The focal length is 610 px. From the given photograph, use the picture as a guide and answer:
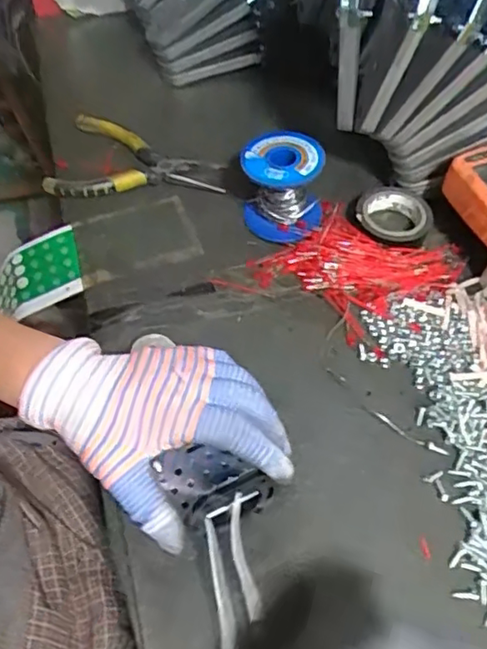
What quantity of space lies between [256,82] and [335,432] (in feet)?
1.257

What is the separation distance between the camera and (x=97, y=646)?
436 mm

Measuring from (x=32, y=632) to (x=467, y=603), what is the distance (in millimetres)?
260

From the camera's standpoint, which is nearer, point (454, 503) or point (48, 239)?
point (454, 503)

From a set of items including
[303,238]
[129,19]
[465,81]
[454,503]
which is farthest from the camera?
[129,19]

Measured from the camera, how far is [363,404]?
1.362ft

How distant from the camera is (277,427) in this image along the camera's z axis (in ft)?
1.180

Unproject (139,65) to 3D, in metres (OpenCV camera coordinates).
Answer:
(-0.115, -0.286, 0.664)

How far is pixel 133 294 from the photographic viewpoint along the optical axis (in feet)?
1.503

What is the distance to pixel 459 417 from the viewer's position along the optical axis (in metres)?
0.411

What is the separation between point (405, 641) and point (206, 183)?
0.382 meters

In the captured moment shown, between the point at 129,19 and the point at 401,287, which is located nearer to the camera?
the point at 401,287

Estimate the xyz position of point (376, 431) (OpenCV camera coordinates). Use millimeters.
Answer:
(88, 71, 405)

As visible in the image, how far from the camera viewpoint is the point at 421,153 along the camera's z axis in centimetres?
48.0

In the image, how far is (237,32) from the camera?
576 mm

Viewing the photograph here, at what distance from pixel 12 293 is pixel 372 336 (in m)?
0.285

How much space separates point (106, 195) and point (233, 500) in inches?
11.21

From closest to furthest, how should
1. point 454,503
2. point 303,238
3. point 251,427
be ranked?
point 251,427
point 454,503
point 303,238

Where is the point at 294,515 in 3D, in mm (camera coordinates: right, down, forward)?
(32, 117, 376)

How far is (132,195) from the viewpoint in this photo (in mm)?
512

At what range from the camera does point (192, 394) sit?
0.348 m

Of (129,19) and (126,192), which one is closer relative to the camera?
(126,192)

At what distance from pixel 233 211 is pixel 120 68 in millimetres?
286
